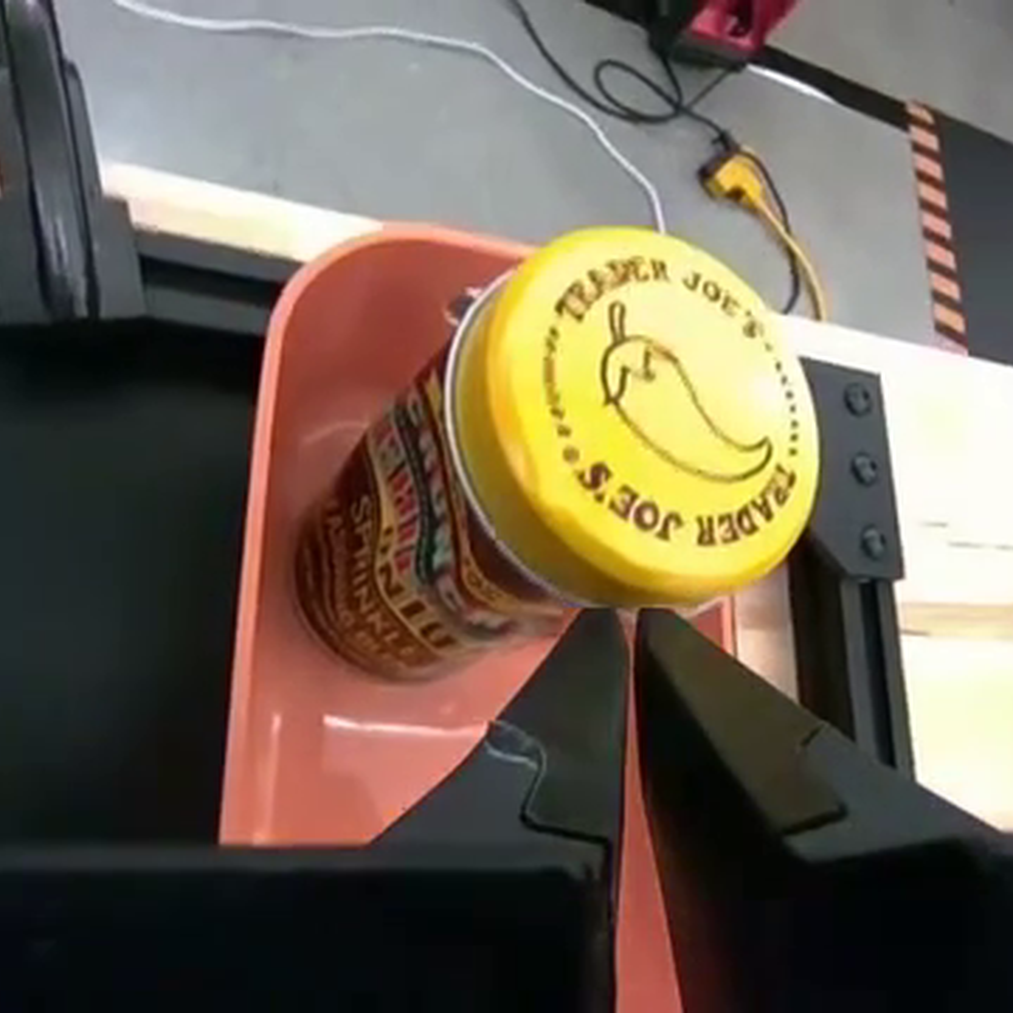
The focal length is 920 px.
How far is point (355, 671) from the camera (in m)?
0.189
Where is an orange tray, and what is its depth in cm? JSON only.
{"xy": [347, 744], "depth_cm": 18.7}
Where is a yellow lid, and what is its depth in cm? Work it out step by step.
Pixel: (634, 403)
Opposite edges: (546, 246), (719, 594)
Size in pixels = √((719 - 546)² + (594 - 246)²) = 389 px
Physical size ≈ 4.7 cm
Depth = focal length × physical size / size in pixels = 920 × 4.7 / 389 = 11.1 cm
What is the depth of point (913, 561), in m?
0.284
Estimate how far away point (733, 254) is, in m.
1.454
